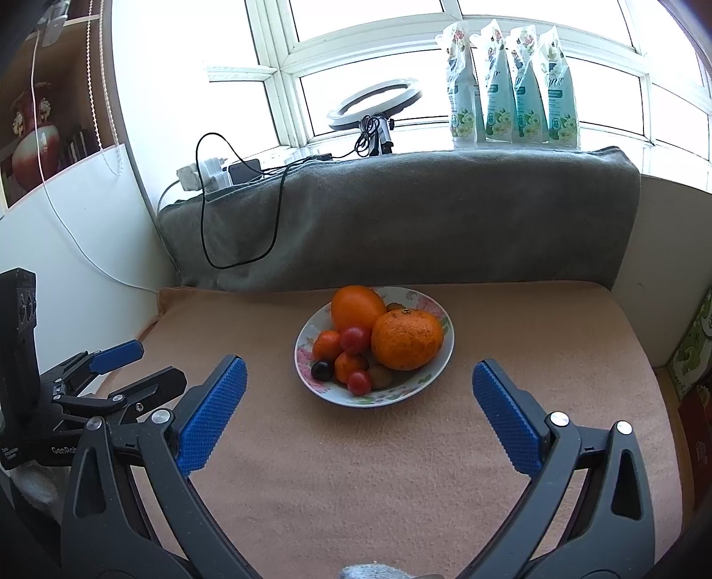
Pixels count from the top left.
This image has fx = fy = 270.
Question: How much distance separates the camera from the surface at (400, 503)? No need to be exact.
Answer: Roughly 16 centimetres.

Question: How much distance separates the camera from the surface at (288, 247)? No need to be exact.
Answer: Roughly 38 centimetres.

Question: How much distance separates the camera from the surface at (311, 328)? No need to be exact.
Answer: Roughly 33 centimetres.

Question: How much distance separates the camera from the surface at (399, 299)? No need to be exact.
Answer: Roughly 35 centimetres.

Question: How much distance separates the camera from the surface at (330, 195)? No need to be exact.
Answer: Roughly 32 centimetres.

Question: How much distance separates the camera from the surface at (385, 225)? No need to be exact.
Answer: Roughly 33 centimetres.

